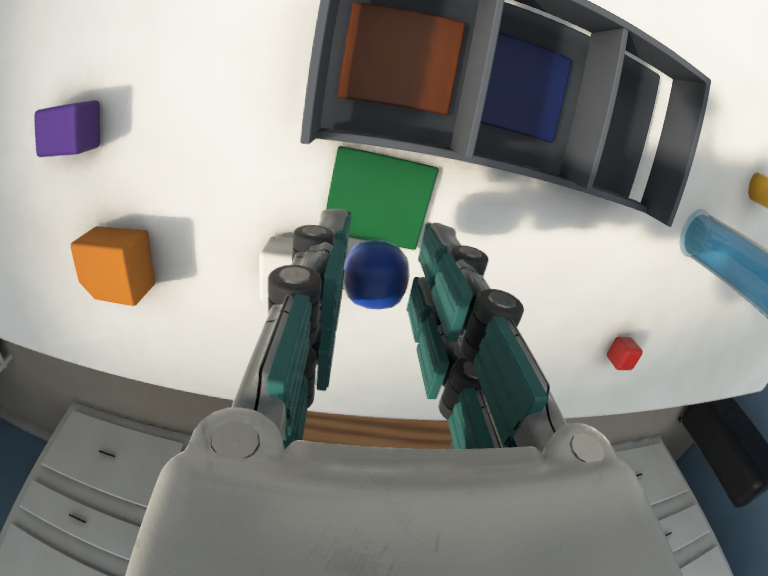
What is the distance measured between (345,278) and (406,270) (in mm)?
31

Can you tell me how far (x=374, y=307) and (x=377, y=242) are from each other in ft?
0.108

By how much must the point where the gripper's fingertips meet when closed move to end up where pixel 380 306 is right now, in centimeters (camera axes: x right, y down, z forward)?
(-0.1, 1.0, 2.8)

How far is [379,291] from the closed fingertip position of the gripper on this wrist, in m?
0.022

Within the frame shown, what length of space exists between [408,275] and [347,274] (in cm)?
3.1

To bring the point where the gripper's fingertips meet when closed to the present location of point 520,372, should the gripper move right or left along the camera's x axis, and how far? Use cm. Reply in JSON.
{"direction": "right", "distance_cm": 3.2}

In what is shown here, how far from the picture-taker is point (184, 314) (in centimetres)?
27.5

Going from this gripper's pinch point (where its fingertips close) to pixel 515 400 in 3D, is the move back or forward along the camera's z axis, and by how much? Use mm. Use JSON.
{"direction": "back", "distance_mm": 73}

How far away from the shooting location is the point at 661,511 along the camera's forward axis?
1292mm

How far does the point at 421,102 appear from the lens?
192mm

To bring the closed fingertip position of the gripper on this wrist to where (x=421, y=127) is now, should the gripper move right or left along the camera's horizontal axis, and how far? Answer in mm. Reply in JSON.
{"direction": "right", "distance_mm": 24}

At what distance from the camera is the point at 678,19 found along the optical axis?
15.7 cm

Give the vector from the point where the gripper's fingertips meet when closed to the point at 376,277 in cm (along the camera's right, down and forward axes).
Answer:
(-0.3, -0.4, 1.9)

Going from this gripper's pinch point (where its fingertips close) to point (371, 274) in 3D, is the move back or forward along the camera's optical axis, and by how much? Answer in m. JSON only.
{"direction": "forward", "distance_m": 0.018}

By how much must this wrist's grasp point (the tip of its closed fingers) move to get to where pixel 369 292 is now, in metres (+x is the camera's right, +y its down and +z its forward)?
(-0.006, 0.003, 0.022)

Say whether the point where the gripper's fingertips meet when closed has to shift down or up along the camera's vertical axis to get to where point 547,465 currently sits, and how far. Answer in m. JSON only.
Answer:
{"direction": "down", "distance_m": 0.032}

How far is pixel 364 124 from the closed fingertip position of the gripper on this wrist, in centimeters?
11.2

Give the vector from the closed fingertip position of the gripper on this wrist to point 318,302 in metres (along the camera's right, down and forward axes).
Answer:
(-0.018, 0.005, -0.052)

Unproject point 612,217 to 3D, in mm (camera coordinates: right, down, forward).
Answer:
(188, -58, 247)

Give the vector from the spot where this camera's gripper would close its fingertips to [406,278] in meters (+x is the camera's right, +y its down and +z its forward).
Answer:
(0.012, -0.003, 0.026)
